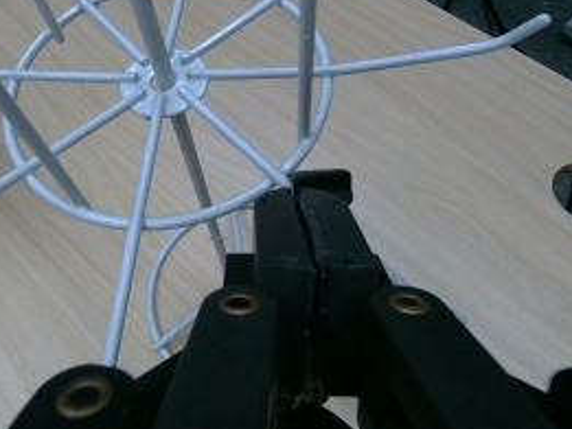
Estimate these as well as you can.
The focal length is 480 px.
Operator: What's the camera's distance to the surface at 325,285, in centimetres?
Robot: 8.0 centimetres.
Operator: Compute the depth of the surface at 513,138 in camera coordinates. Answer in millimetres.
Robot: 373 millimetres.
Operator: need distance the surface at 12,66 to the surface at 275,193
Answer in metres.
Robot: 0.411 metres.
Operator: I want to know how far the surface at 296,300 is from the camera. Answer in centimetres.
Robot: 8.1 centimetres.
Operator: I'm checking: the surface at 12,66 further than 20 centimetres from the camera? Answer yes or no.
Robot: Yes.
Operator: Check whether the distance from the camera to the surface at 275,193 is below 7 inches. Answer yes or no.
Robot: Yes.
